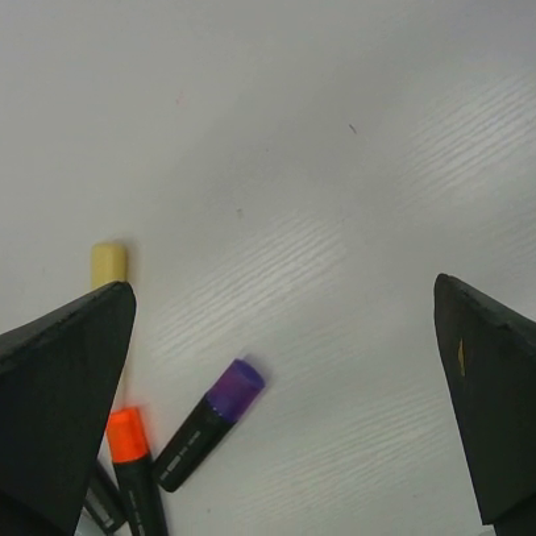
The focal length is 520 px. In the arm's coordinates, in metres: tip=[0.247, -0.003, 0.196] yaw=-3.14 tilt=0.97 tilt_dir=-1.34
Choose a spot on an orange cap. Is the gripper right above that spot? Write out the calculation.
Orange cap: pixel (127, 433)
Spot straight below the gripper: (384, 271)
Gap right in the picture ≈ -0.176 m
Gap up in the picture ≈ -0.111 m
Picture right, in the arm's axes = (cos(yaw), sin(yaw)) = (cos(-3.14), sin(-3.14)) = (-1.000, -0.002)
Picture up, in the arm's axes = (-sin(yaw), cos(yaw)) = (0.002, -1.000)
Move = gap right × picture right + gap up × picture up = -0.176 × (-1.000, -0.002) + (-0.111) × (0.002, -1.000) = (0.176, 0.111) m
New position = tip + move = (0.247, -0.003) + (0.176, 0.111) = (0.423, 0.108) m
Distance to move = √(0.176² + 0.111²) = 0.208 m
Lined up (within 0.02 m)? 0.208 ≥ 0.02, so no
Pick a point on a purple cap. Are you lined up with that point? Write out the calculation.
Purple cap: pixel (240, 383)
Spot straight below the gripper: (384, 271)
Gap right in the picture ≈ -0.089 m
Gap up in the picture ≈ -0.070 m
Picture right, in the arm's axes = (cos(yaw), sin(yaw)) = (cos(-3.14), sin(-3.14)) = (-1.000, -0.002)
Picture up, in the arm's axes = (-sin(yaw), cos(yaw)) = (0.002, -1.000)
Move = gap right × picture right + gap up × picture up = -0.089 × (-1.000, -0.002) + (-0.070) × (0.002, -1.000) = (0.089, 0.070) m
New position = tip + move = (0.247, -0.003) + (0.089, 0.070) = (0.336, 0.067) m
Distance to move = √(0.089² + 0.070²) = 0.113 m
Lined up (within 0.02 m)? 0.113 ≥ 0.02, so no
